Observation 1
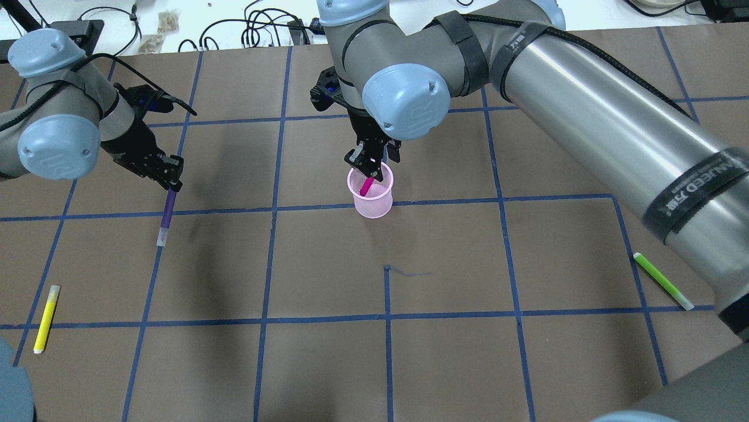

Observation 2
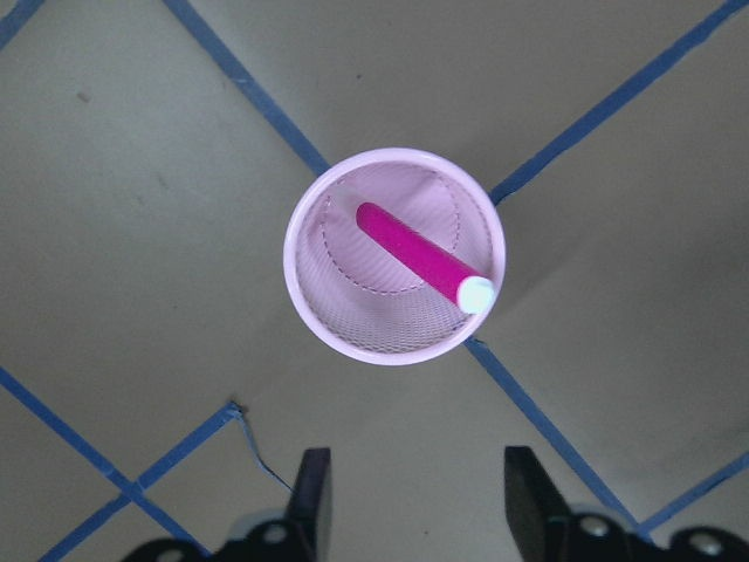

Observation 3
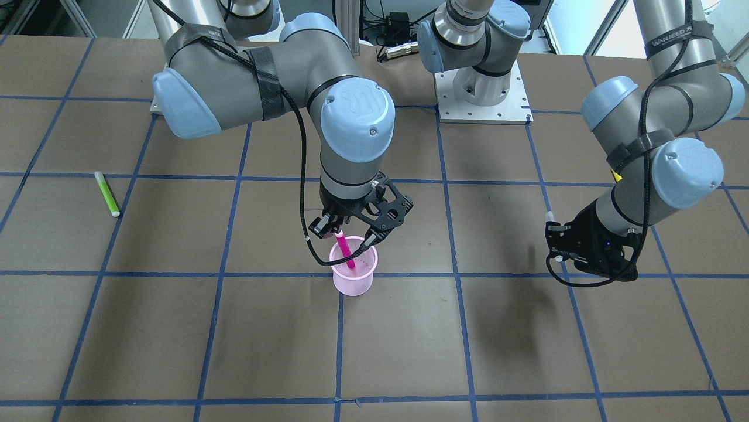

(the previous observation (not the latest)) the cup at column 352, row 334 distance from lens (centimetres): 24.6
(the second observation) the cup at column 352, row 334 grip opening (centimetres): 9.1
